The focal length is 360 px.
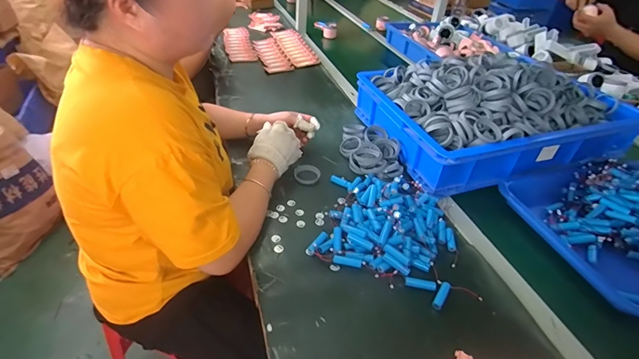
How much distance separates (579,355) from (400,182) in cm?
38.7

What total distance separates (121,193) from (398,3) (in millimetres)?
2258

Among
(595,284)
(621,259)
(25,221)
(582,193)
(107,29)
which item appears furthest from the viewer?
(25,221)

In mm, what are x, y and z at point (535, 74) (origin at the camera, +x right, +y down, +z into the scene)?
(522, -256, 878)

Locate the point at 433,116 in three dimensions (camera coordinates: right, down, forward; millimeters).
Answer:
(248, -139, 784)

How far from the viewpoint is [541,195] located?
78.1cm

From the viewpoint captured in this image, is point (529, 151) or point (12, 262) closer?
point (529, 151)

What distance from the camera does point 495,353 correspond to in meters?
0.522

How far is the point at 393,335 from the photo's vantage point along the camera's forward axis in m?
0.526

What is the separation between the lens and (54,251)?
1470 mm

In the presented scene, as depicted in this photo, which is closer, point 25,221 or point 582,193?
point 582,193

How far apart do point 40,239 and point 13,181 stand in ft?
0.895

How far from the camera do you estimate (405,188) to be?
742 millimetres

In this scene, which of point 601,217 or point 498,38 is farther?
point 498,38

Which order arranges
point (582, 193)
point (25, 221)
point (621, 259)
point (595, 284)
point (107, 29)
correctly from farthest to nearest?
point (25, 221) > point (582, 193) > point (621, 259) > point (595, 284) > point (107, 29)

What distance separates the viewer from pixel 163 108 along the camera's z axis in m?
0.481

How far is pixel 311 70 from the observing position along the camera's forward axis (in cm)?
128.9

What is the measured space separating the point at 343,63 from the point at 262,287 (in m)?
1.335

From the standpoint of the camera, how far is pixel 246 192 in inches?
25.74

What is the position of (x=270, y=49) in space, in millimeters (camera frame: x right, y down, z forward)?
(-201, -526, 1420)

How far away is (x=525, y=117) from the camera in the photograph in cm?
80.1

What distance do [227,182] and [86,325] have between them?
1.032 m

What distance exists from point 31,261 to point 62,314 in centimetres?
33.3
